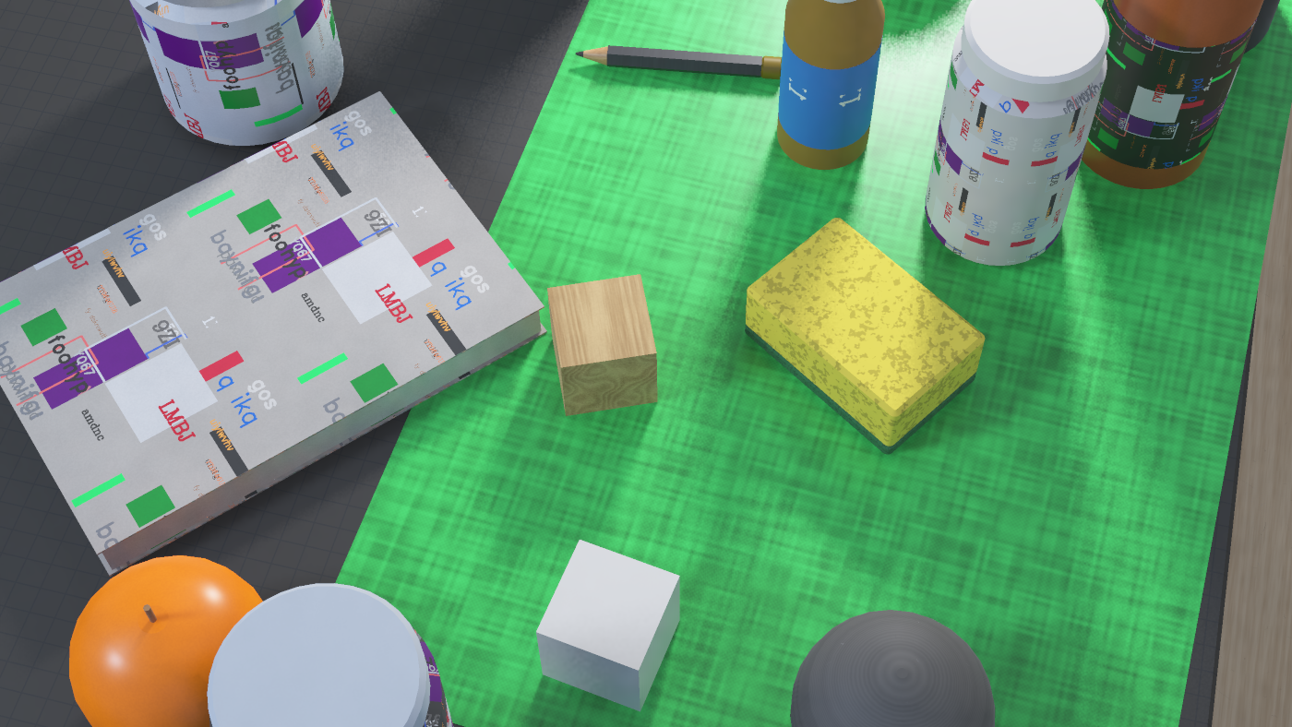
Question: From where the camera stands, is the pencil located at [686, 61] or the jar located at [1014, 125] closer?
Answer: The jar

Question: Quick one: depth of the cube located at [604, 344] (cm)?
Answer: ~78.8 cm

Question: Less than 30 cm between the lens and point [661, 702]? Write 1 for yes and 0 for no.
Answer: 0

